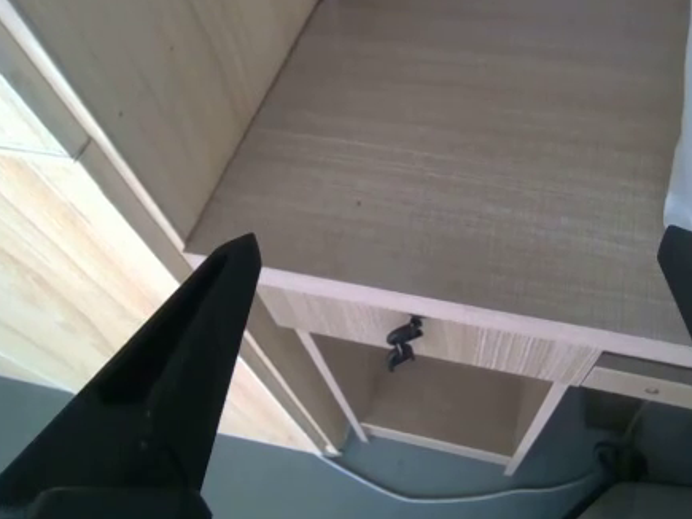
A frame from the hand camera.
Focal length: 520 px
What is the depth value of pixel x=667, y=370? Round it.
40 centimetres

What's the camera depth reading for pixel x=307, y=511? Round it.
97 centimetres

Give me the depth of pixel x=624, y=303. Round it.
34 centimetres

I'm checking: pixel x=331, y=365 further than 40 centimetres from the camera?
yes

